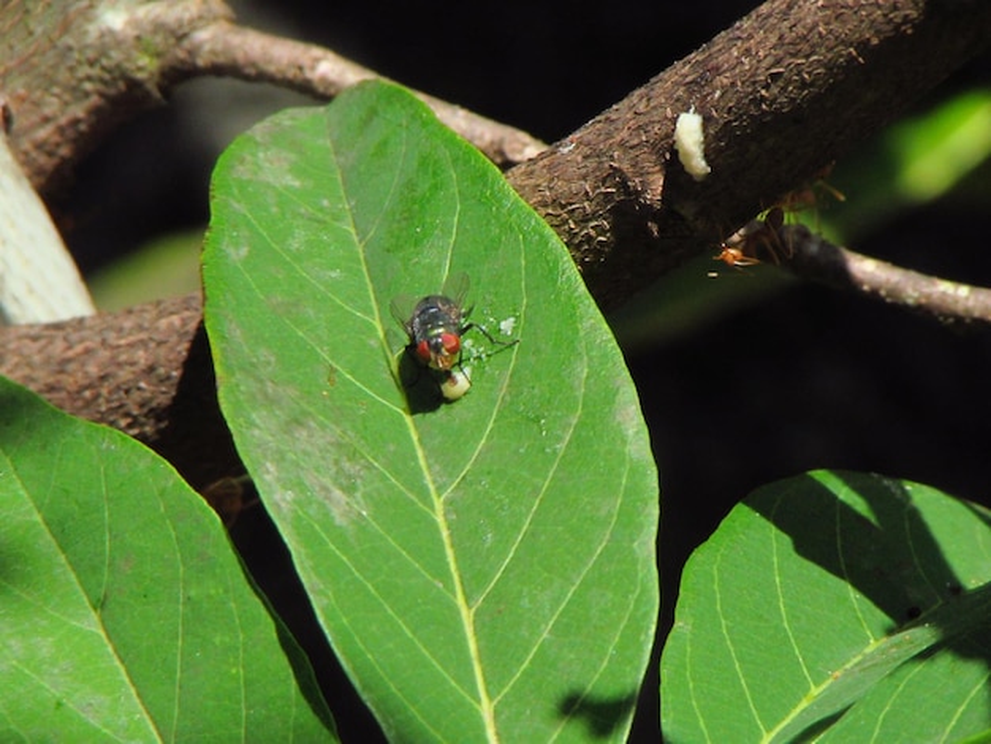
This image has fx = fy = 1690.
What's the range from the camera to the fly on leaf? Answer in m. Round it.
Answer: 0.16 m.
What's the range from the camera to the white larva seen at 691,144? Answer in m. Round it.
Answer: 0.16 m.
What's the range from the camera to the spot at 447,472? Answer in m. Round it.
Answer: 0.16 m.
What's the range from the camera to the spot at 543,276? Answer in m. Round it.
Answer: 0.16 m.
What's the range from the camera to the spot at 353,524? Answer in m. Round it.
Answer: 0.15 m.
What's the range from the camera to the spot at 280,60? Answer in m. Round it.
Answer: 0.22 m.
